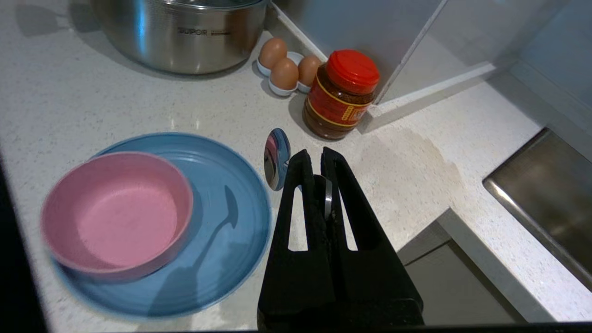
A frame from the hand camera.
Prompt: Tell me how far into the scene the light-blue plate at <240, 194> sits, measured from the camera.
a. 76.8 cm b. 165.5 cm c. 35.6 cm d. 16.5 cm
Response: c

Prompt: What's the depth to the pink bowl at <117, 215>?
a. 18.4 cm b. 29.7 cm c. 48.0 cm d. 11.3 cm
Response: b

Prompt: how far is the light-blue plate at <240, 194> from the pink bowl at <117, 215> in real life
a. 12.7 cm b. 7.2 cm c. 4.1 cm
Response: a

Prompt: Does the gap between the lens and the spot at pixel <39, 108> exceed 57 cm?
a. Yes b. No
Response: b

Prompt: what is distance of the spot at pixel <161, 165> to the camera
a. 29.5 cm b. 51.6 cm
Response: a

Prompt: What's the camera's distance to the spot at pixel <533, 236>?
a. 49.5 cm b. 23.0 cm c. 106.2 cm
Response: a

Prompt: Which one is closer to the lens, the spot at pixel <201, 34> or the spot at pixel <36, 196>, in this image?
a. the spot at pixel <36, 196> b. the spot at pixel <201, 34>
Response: a

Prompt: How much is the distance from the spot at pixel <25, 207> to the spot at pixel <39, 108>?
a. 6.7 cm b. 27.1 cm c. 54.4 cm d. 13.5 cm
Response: d

